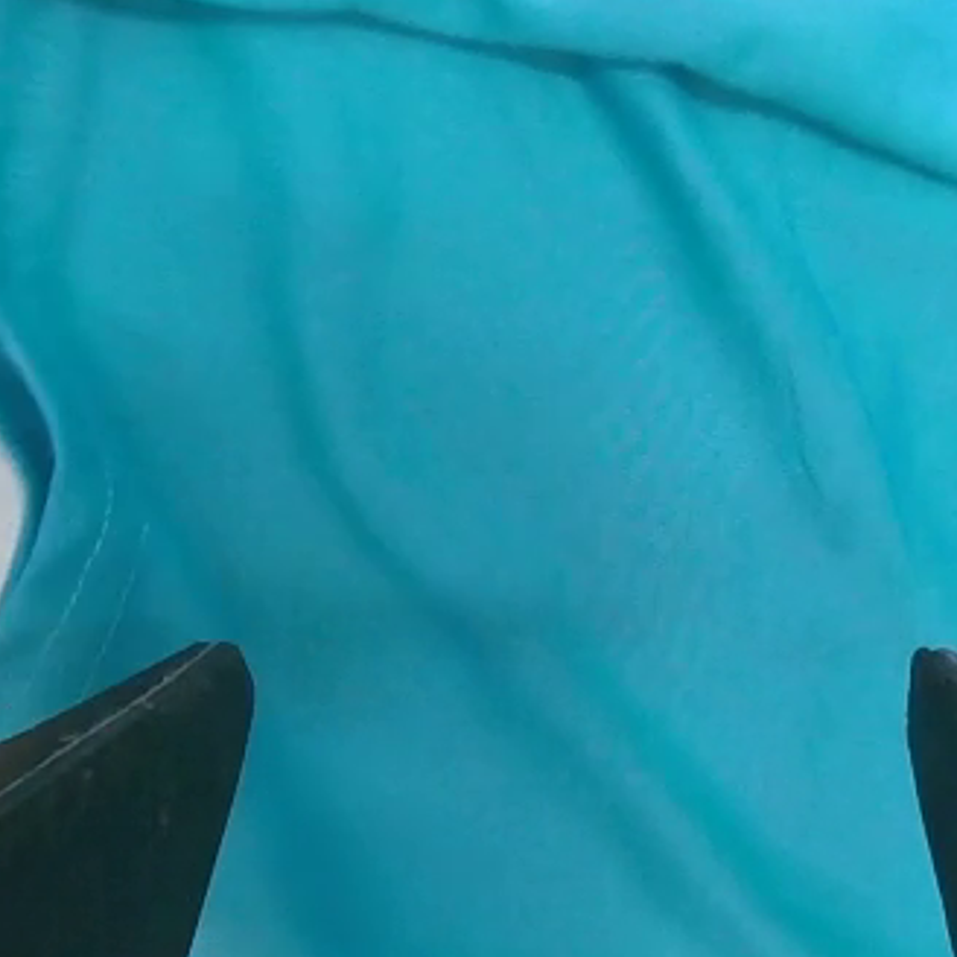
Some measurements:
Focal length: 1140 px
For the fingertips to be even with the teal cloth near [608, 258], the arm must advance 102 mm.
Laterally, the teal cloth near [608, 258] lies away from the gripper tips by 3 mm right.
